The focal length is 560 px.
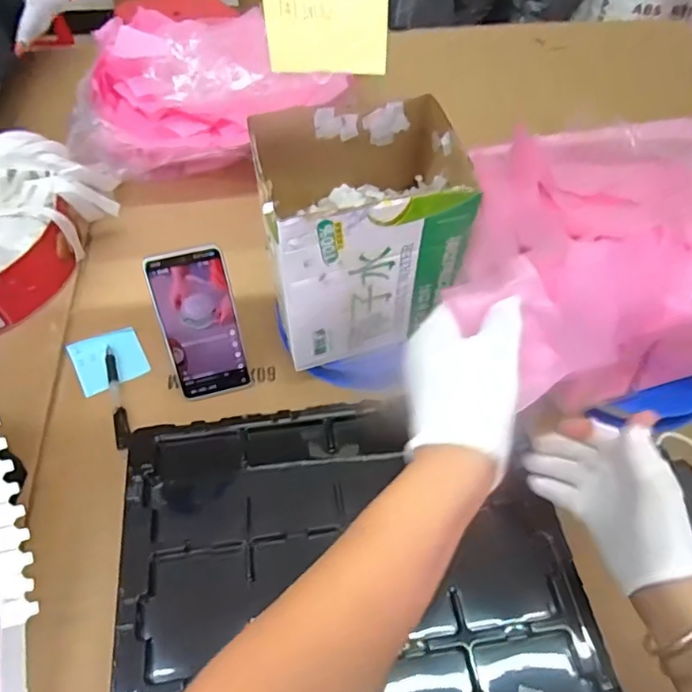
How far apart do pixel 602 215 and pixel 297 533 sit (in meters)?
0.381

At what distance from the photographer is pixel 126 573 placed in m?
0.463

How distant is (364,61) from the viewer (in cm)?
36.9

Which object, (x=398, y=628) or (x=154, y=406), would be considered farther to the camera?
(x=154, y=406)

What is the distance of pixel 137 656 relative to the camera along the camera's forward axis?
0.428 m

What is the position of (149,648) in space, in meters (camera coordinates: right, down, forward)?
(-0.154, 0.236, 0.434)

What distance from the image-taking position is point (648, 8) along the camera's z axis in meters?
2.083

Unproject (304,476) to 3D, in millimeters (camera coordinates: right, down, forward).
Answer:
(-39, 120, 515)

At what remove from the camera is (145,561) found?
469 millimetres

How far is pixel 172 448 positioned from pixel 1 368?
270 mm

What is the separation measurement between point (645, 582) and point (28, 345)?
0.672 meters

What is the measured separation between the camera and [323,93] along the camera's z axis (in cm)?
81.3

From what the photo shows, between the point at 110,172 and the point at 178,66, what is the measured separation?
0.180 meters

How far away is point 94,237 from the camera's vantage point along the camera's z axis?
0.765 m

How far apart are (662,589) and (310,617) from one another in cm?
25.0

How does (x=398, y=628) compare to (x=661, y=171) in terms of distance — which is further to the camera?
(x=661, y=171)

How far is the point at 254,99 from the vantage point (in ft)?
2.737

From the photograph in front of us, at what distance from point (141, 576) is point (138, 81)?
69.3 centimetres

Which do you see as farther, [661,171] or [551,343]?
[661,171]

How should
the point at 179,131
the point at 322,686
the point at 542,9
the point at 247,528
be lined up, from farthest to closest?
the point at 542,9, the point at 179,131, the point at 247,528, the point at 322,686

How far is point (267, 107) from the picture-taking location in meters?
0.843

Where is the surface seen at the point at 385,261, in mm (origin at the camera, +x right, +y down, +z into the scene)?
(36, -77, 516)

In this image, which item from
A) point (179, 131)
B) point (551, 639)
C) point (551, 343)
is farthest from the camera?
point (179, 131)
